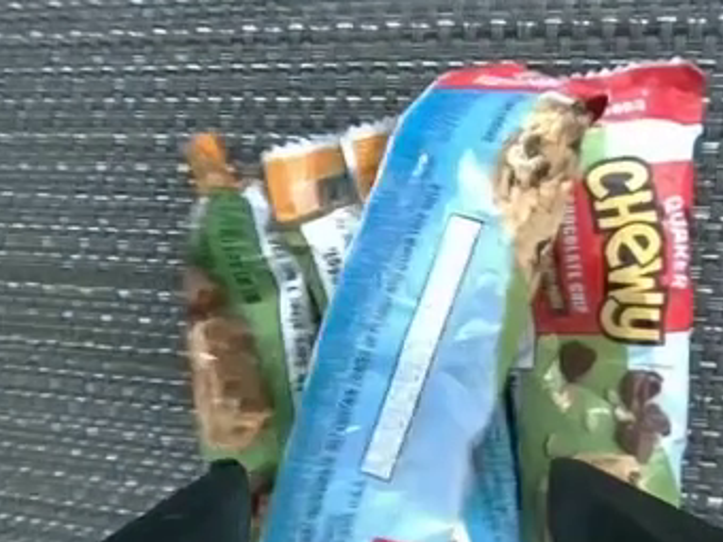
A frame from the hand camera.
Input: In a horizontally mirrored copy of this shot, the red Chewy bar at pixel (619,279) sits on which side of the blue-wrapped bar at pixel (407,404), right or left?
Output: left
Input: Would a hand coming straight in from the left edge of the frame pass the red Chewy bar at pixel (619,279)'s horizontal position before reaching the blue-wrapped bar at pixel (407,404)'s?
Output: no
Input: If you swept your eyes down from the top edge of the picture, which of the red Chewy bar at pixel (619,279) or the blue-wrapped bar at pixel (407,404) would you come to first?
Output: the red Chewy bar
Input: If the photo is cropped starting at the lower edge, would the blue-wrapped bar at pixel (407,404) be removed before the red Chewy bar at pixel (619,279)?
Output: yes
